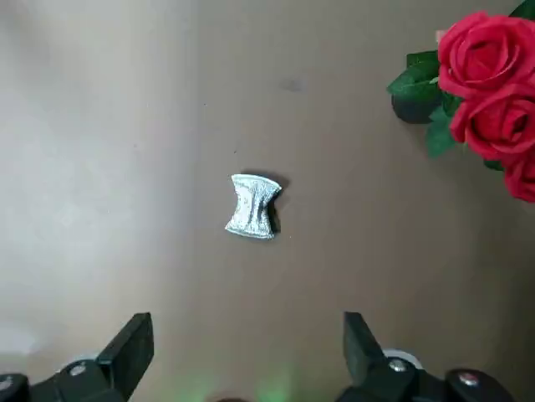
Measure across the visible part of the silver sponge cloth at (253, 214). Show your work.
Actual span ≈ 12.3 cm
Opposite edges: (251, 237), (258, 175)
Span in the image = √((258 − 251)² + (237 − 175)²) = 62 px
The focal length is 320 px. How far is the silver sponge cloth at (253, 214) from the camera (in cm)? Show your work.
Depth = focal length × actual span ÷ span in the image = 320 × 12.3 ÷ 62 = 63.5 cm
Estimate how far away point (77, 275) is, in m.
0.672
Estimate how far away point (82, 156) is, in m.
0.624
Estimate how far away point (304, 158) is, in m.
0.611
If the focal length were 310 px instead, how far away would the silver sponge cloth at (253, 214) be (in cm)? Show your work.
Depth = focal length × actual span ÷ span in the image = 310 × 12.3 ÷ 62 = 61.5 cm
